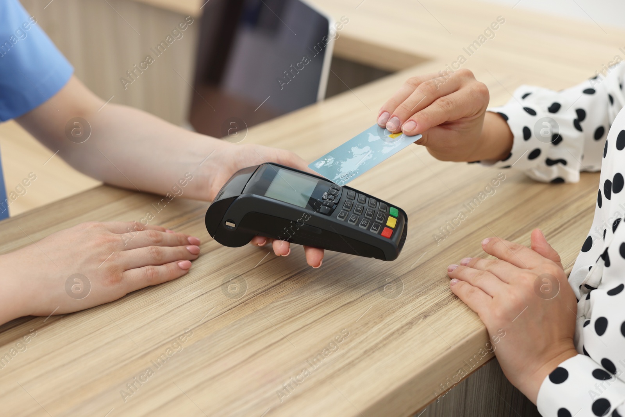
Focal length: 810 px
In terms of distance from the camera, does the surface at (154, 126) exceed the credit card seen at (361, 154)?

Yes.

How far off is the payment terminal seen at (305, 213) from whoever took this picture? Tell me briefly.

Roughly 57.9 cm.

How much distance separates the camera from the surface at (618, 335)? Tell me briefly.

Close to 54.3 cm.

What's the distance from my viewpoint to the surface at (392, 275)? Tell me briefly.

Estimated at 60.8 cm.

Are the camera and the surface at (244, 189) separated by more than 130 cm?

No.

What is the Euclidean distance between the surface at (618, 335) and the credit card seen at (361, 154)? Tell me briefly.

Around 22.2 cm, point to point.

